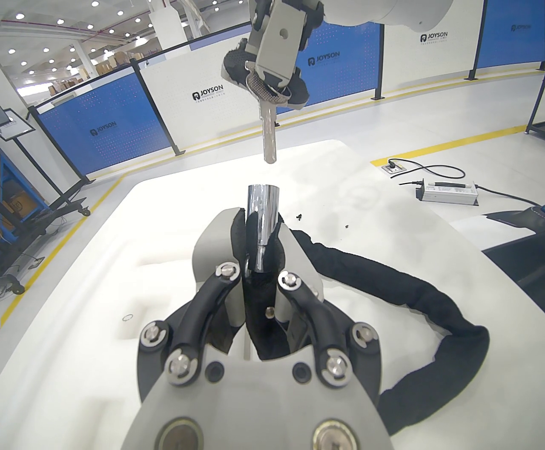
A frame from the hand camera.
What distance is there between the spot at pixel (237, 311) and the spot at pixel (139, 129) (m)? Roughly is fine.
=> 3.4 m.
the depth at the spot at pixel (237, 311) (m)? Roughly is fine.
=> 0.1 m.
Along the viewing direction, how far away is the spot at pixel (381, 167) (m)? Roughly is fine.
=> 1.5 m.
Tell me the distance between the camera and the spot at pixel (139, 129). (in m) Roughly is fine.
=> 2.7 m.
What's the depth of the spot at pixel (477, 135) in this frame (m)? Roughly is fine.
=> 1.5 m.
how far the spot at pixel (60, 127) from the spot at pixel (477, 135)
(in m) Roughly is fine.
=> 4.7 m.
